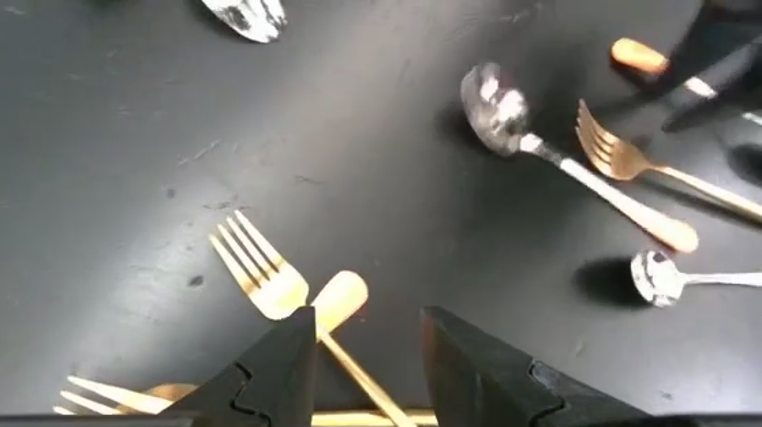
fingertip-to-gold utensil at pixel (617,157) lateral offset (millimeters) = right by 167
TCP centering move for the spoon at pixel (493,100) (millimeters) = right by 83, up by 50
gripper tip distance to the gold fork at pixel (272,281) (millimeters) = 109
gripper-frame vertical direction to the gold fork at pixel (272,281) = down
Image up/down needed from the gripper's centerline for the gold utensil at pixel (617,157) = up
